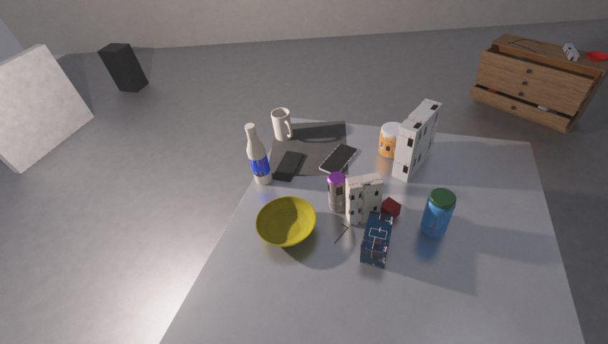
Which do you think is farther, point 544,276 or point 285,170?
point 285,170

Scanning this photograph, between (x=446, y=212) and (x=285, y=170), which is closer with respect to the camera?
(x=446, y=212)

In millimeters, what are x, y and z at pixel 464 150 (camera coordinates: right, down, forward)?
(567, -75, 1107)

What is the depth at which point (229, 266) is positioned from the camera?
875 millimetres

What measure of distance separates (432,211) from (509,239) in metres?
0.244

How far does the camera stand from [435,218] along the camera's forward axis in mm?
815

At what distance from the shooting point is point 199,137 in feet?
8.886

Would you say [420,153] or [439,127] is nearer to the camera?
[420,153]

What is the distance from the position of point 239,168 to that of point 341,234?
160.2 cm

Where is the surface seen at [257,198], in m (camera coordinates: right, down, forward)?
(-0.154, 0.090, 1.043)

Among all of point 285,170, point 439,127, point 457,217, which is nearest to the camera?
point 457,217

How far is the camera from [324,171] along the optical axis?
109.9 cm

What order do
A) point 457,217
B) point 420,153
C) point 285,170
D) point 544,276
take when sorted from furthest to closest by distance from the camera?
point 285,170, point 420,153, point 457,217, point 544,276

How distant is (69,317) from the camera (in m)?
1.674

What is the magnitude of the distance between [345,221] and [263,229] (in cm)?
24.7

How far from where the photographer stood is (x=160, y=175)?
240.9cm

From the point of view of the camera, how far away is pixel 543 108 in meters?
2.236

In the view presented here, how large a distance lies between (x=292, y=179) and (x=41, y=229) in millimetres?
2079

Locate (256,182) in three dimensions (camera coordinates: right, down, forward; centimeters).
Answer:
(-16.7, 3.6, 109.7)

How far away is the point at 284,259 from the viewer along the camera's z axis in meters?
0.874

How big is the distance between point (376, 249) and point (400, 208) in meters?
0.196

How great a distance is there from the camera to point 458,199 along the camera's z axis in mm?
959

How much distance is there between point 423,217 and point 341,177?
0.818 ft
